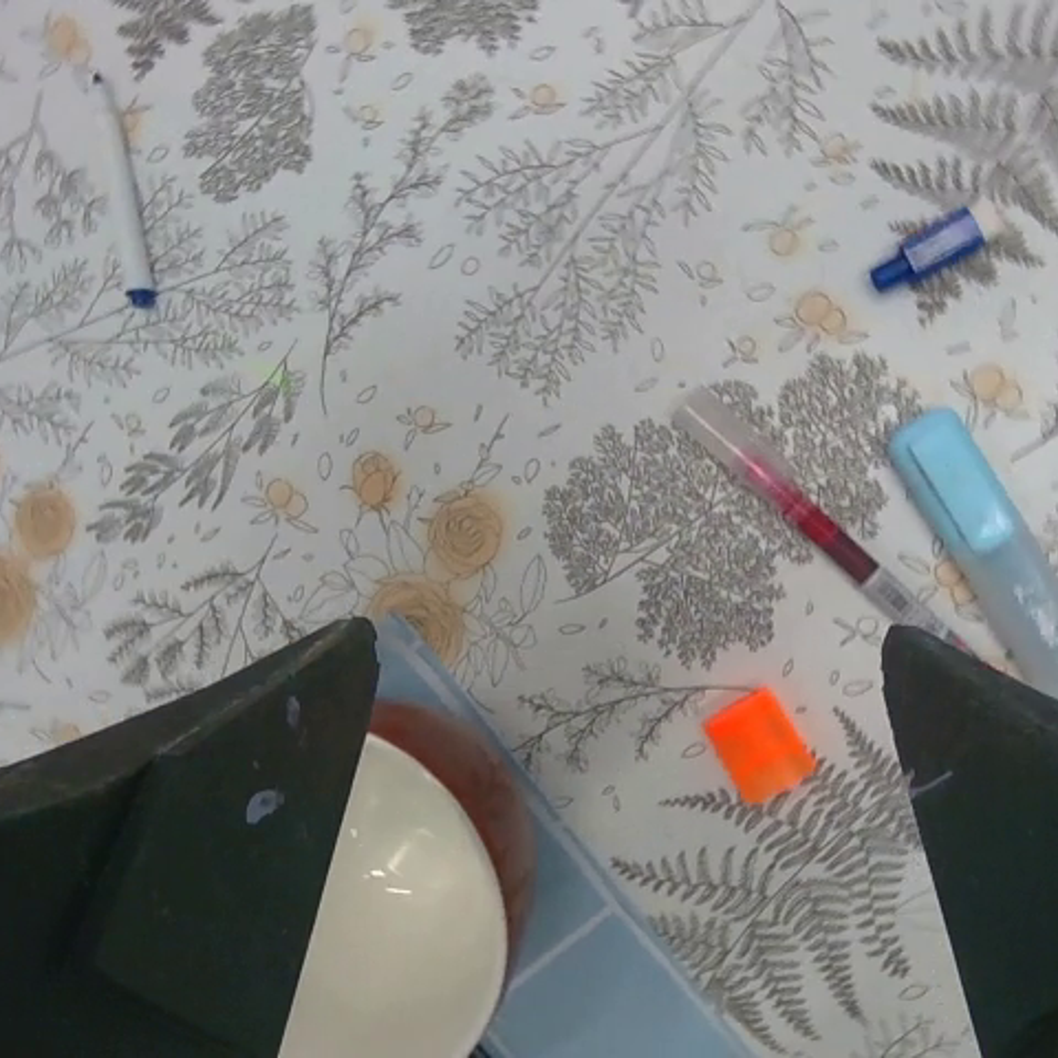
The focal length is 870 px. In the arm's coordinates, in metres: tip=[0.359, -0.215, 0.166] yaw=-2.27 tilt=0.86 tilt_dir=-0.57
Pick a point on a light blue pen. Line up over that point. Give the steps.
Light blue pen: pixel (1032, 611)
Where the gripper would land: (698, 579)
Gap right in the image: about 0.102 m
Gap up in the image: about -0.007 m
Image right, in the arm's axes = (cos(yaw), sin(yaw)) = (cos(-2.27), sin(-2.27)) = (-0.644, -0.765)
Image up, in the arm's axes = (-sin(yaw), cos(yaw)) = (0.765, -0.644)
Move = gap right * image right + gap up * image up = 0.102 * (-0.644, -0.765) + (-0.007) * (0.765, -0.644) = (-0.071, -0.074) m
Goal = tip + move = (0.359, -0.215) + (-0.071, -0.074) = (0.288, -0.289) m
Distance to move = sqrt((-0.071)^2 + (-0.074)^2) = 0.103 m
Lined up before moving (within 0.02 m)? 0.103 >= 0.02, so no
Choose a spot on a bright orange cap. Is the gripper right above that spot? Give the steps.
Bright orange cap: pixel (763, 750)
Where the gripper would land: (698, 579)
Gap right in the image: about 0.022 m
Gap up in the image: about -0.054 m
Image right, in the arm's axes = (cos(yaw), sin(yaw)) = (cos(-2.27), sin(-2.27)) = (-0.644, -0.765)
Image up, in the arm's axes = (-sin(yaw), cos(yaw)) = (0.765, -0.644)
Move = gap right * image right + gap up * image up = 0.022 * (-0.644, -0.765) + (-0.054) * (0.765, -0.644) = (-0.055, 0.018) m
Goal = tip + move = (0.359, -0.215) + (-0.055, 0.018) = (0.304, -0.197) m
Distance to move = sqrt((-0.055)^2 + 0.018^2) = 0.058 m
Lined up (within 0.02 m)? 0.058 >= 0.02, so no
